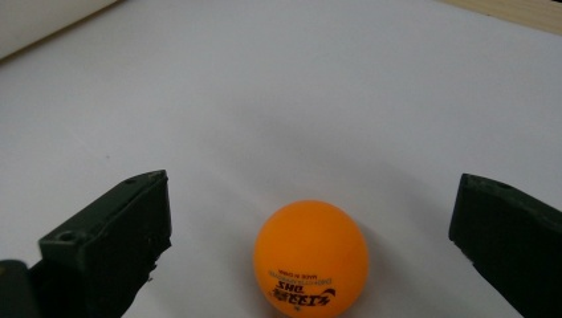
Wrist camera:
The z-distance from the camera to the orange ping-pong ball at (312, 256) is 88 millimetres.
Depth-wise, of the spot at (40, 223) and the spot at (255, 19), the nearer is the spot at (40, 223).
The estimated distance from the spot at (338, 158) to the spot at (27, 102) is 202 millimetres.
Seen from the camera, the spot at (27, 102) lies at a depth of 186 millimetres.
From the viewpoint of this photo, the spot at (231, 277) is 119 millimetres away.
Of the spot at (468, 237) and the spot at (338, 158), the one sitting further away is the spot at (338, 158).
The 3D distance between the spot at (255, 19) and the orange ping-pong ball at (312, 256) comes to 198 millimetres.
